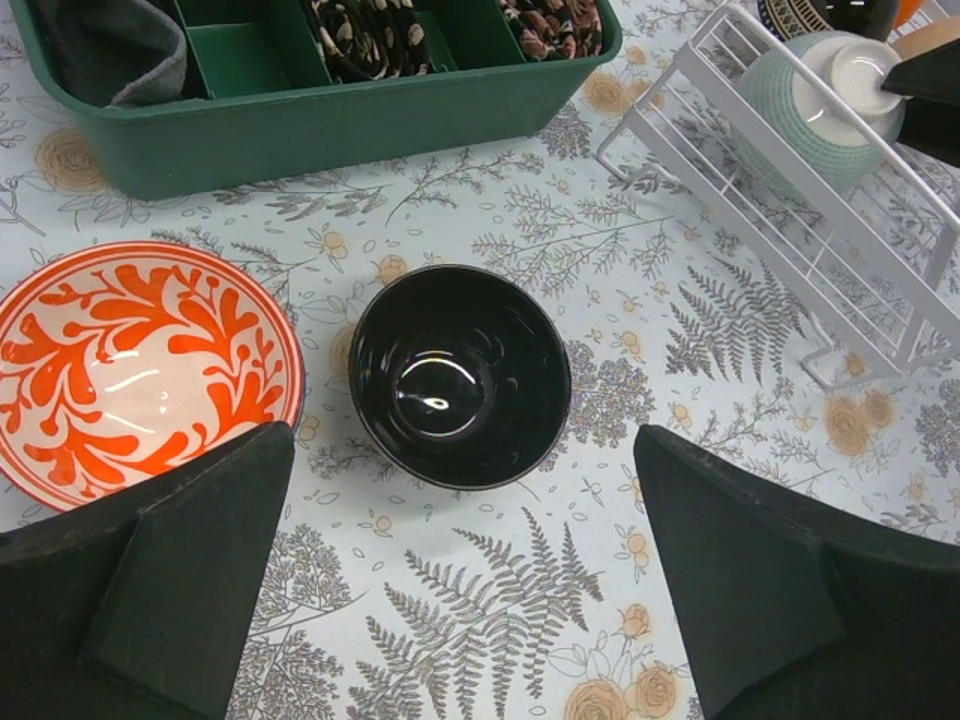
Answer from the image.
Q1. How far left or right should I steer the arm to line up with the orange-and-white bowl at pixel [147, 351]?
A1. 0.146 meters left

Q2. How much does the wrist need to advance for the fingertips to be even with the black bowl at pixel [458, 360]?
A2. 0.131 meters

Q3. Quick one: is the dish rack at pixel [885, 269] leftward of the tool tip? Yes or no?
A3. No

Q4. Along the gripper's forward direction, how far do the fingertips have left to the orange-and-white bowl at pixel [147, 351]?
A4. 0.094 meters

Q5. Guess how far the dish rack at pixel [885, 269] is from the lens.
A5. 0.348 meters

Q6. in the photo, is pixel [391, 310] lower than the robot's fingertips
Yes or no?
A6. No

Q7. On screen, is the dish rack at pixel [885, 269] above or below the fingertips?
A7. Above

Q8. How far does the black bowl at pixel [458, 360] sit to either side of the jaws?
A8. 0.005 meters left

